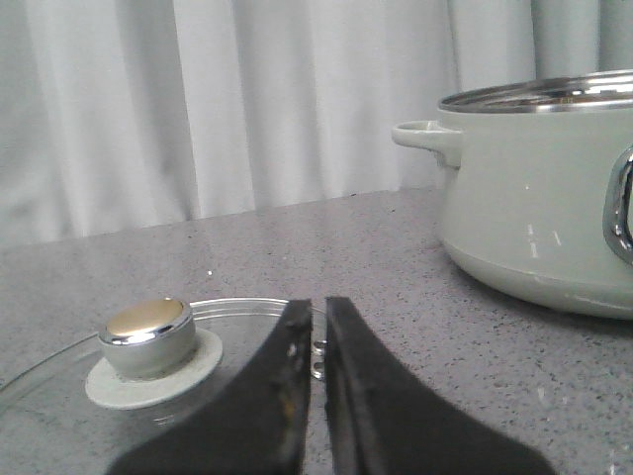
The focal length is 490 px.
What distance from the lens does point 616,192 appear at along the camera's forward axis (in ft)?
0.84

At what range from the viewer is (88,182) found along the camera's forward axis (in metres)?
0.66

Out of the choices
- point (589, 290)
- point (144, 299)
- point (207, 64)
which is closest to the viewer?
point (589, 290)

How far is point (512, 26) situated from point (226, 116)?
391mm

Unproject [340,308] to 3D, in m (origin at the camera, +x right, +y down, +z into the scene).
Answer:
(0.005, 0.020, 0.107)

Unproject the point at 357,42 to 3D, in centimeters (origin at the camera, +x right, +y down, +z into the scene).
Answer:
(5.2, -22.4, 62.6)

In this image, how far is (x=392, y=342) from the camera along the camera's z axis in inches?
12.66

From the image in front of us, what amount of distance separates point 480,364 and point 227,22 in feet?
1.63

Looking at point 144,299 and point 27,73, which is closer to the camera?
point 144,299

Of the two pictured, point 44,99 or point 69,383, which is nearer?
point 69,383

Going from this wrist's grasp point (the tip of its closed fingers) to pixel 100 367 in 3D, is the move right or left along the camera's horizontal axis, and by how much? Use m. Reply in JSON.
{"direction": "left", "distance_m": 0.117}

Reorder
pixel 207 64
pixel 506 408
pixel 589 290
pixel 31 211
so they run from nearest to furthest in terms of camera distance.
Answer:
pixel 506 408
pixel 589 290
pixel 207 64
pixel 31 211

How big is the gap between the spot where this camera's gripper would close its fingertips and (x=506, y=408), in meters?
0.18

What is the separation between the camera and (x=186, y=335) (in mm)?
256

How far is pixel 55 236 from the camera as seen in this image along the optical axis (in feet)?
2.23

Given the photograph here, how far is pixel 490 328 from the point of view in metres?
0.32

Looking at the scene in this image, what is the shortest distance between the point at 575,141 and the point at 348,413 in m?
0.24

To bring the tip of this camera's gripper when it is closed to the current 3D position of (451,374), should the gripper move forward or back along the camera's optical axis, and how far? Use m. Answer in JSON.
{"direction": "forward", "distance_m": 0.165}

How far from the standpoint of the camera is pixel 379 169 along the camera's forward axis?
68.4 cm

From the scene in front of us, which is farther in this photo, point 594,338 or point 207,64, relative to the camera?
point 207,64

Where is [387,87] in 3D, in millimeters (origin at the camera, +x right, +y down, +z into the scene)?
(92, -170, 639)

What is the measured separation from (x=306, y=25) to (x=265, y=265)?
0.33 m

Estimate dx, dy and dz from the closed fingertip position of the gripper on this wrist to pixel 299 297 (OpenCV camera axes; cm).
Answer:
(-1.5, 3.3, 28.9)

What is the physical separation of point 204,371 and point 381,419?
8.15 inches

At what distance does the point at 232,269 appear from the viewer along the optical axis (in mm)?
486

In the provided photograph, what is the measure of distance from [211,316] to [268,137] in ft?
1.08

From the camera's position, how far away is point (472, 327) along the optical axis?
0.33m
